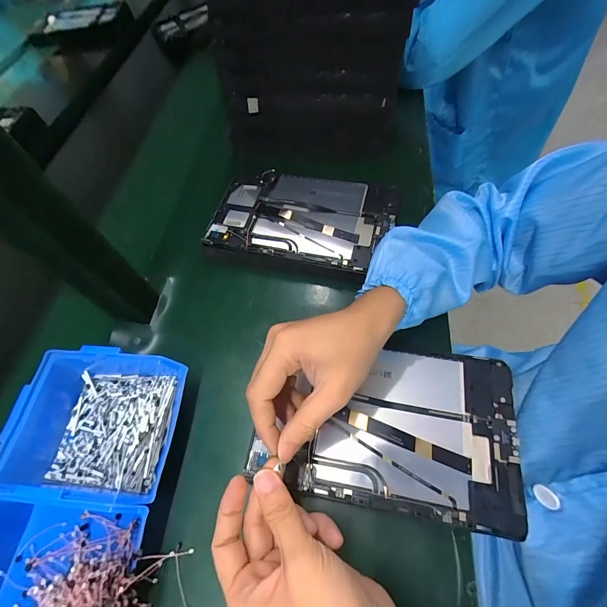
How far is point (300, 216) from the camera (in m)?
0.430
